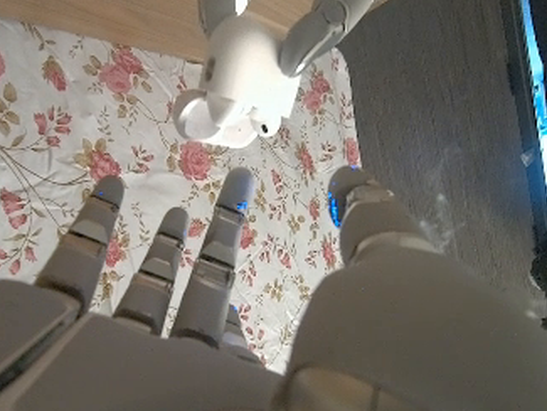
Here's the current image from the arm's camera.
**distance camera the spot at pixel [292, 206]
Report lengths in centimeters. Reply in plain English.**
The depth of the spot at pixel [292, 206] is 97.5 cm.

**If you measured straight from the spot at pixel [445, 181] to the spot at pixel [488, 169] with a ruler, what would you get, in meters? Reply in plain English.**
The spot at pixel [445, 181] and the spot at pixel [488, 169] sit about 0.171 m from each other.

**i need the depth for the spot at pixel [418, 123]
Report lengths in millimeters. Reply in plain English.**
The spot at pixel [418, 123] is at a depth of 1917 mm.

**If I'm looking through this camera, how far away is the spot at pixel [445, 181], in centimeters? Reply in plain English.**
Seen from the camera, the spot at pixel [445, 181] lies at a depth of 187.6 cm.

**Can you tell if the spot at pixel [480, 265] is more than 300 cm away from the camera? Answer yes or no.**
No

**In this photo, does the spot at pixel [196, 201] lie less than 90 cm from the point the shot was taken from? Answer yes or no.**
Yes

